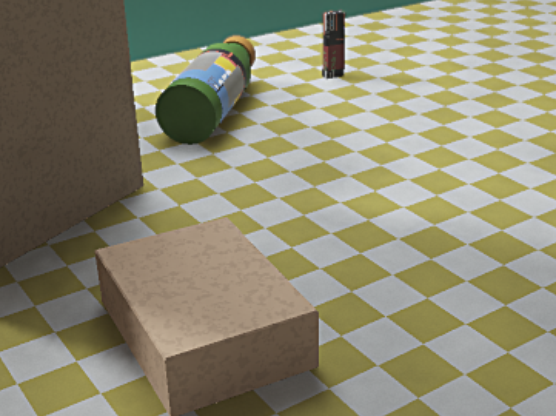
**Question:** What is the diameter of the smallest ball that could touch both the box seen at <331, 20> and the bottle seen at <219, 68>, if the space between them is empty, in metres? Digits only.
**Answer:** 0.055

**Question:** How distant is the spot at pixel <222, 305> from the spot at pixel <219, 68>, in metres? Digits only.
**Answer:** 0.288

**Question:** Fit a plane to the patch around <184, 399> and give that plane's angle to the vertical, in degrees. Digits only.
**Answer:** 0

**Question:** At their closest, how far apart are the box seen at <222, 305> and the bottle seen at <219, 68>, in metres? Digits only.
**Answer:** 0.159

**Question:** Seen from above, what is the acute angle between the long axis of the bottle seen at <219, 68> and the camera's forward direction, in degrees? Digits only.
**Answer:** 14

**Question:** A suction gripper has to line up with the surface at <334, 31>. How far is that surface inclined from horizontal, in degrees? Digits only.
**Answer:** 90

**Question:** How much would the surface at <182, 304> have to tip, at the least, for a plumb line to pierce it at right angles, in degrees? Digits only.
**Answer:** 0

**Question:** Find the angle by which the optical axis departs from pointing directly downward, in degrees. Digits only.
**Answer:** 62

